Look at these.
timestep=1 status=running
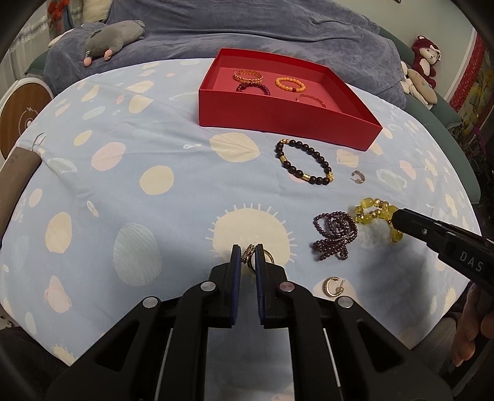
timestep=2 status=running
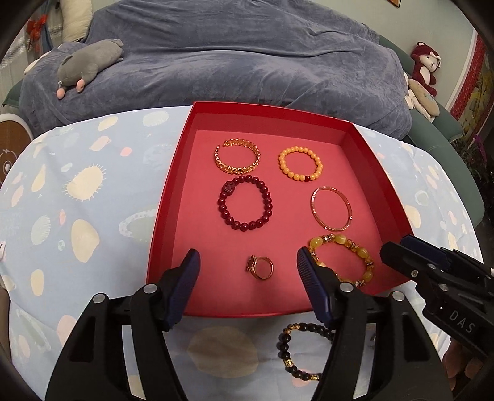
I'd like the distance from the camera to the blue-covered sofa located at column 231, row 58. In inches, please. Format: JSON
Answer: {"value_in": 25.1}
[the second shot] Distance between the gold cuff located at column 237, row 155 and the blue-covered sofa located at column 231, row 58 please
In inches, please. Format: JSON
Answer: {"value_in": 26.7}
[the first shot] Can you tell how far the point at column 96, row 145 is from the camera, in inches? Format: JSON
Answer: {"value_in": 6.9}
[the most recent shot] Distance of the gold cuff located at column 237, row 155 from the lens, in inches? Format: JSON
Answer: {"value_in": 9.1}
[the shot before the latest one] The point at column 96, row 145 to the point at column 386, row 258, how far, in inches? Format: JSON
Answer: {"value_in": 14.0}
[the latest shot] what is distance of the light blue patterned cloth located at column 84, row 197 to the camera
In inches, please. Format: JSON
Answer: {"value_in": 6.6}
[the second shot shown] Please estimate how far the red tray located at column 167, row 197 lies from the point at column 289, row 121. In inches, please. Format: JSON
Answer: {"value_in": 7.8}
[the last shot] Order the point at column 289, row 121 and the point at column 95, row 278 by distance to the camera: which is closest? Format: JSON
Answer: {"value": "point at column 95, row 278"}
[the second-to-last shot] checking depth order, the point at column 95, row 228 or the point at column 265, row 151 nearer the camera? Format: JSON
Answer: {"value": "point at column 95, row 228"}
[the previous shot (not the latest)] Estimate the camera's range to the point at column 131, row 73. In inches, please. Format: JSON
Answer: {"value_in": 11.8}
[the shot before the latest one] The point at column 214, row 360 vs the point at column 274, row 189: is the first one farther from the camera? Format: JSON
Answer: {"value": false}
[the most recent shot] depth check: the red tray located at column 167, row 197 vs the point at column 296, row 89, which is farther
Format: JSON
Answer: {"value": "point at column 296, row 89"}
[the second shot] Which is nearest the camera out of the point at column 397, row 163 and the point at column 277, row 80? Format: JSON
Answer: {"value": "point at column 397, row 163"}
